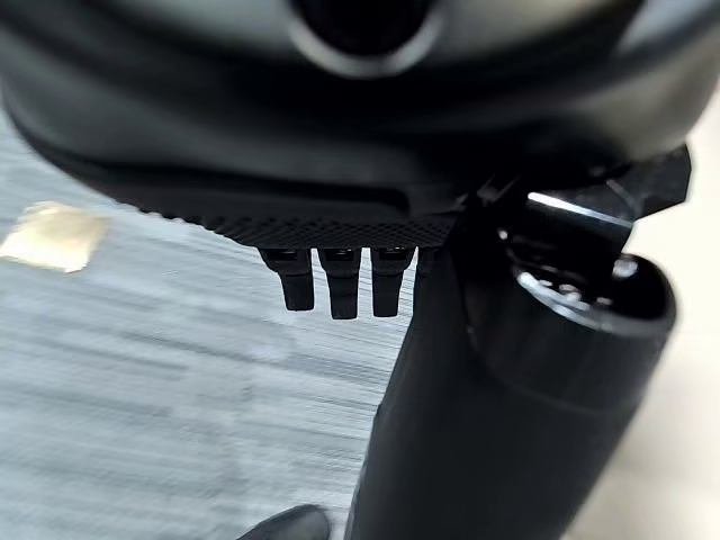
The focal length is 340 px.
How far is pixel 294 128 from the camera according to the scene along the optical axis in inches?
2.06

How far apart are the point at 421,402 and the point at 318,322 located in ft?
1.95

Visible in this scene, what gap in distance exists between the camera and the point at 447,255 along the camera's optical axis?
0.225 feet

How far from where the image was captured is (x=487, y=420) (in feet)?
0.21

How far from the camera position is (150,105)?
50mm

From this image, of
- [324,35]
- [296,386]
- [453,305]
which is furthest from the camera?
[296,386]

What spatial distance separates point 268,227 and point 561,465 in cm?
7.8

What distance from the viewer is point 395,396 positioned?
8.4 cm

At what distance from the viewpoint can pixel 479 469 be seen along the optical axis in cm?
6.9

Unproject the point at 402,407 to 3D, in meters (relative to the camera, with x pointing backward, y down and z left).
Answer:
(-0.080, 0.029, -0.006)

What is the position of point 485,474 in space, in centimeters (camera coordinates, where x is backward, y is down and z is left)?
(-6.9, 3.9, -2.2)

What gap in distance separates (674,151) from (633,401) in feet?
0.15

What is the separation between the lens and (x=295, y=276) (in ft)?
0.48

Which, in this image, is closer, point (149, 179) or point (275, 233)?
point (149, 179)

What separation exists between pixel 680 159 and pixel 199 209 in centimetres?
9.1

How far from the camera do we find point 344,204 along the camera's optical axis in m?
0.07

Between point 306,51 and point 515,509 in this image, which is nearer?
point 306,51

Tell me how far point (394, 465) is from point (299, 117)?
0.252 ft

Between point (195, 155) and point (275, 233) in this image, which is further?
point (275, 233)

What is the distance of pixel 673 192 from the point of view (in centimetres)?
6.1

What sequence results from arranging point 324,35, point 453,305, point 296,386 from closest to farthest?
point 324,35 → point 453,305 → point 296,386

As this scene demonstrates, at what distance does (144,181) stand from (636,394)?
0.09 metres

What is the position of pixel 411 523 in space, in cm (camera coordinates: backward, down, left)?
(-8.1, 5.7, -0.8)
